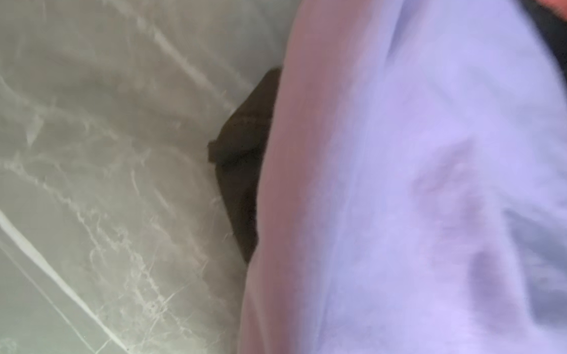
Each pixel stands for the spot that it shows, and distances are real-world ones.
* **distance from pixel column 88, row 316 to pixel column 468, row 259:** 18.5 cm
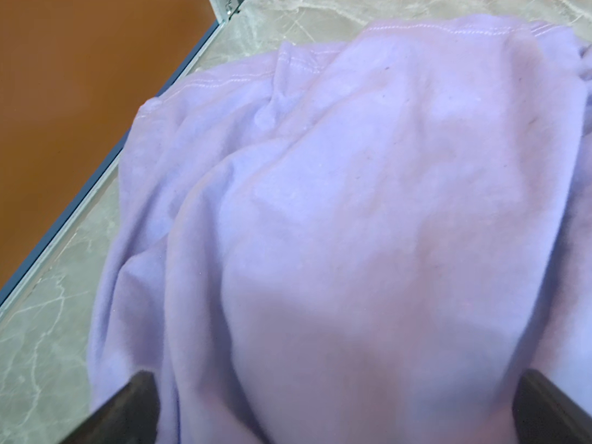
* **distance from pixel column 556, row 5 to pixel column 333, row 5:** 20.4 cm
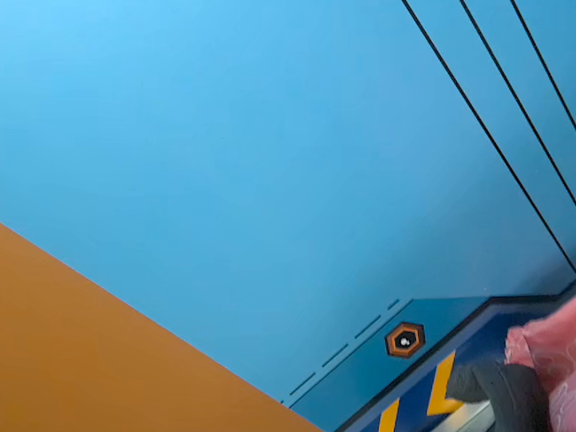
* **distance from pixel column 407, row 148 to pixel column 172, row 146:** 18.1 cm
